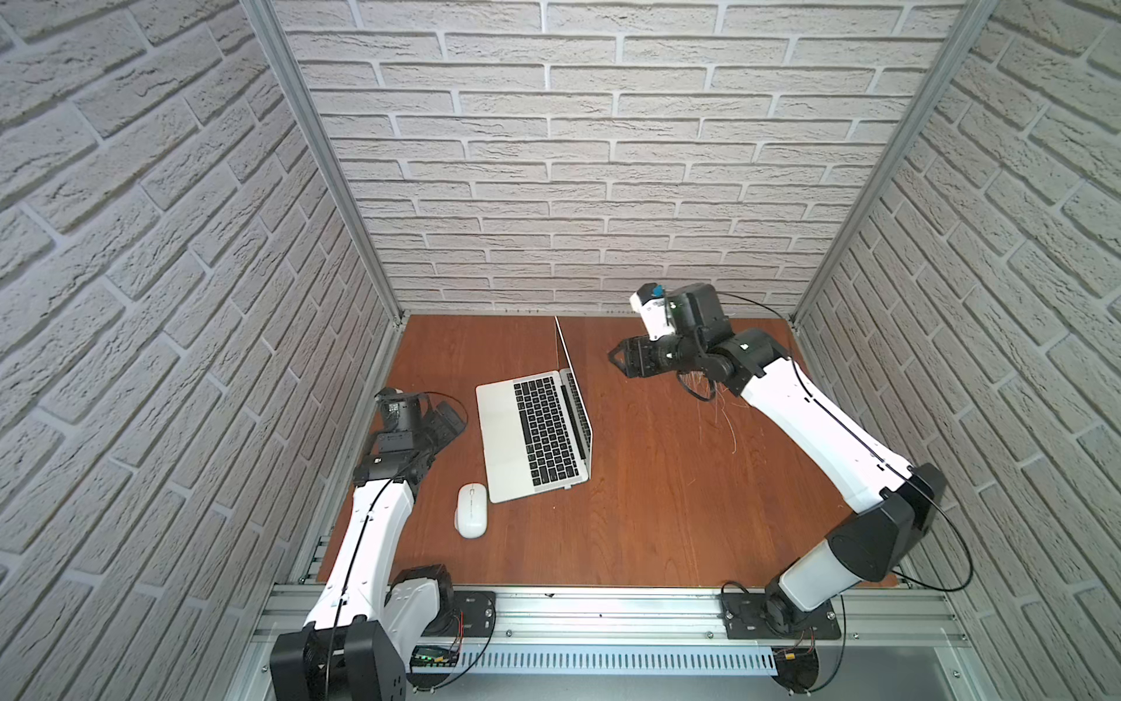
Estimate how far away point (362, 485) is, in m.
0.542
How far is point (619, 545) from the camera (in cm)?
83.9
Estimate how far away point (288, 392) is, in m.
0.808
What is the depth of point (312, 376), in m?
0.880
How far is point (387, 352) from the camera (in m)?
1.196
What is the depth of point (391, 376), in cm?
110.6
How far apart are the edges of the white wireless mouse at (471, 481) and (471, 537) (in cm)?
10.9
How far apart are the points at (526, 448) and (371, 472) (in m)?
0.430
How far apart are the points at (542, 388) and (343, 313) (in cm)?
50.4
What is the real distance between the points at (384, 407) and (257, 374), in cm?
28.7
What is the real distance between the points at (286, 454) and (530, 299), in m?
0.693
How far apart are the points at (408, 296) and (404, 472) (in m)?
0.794
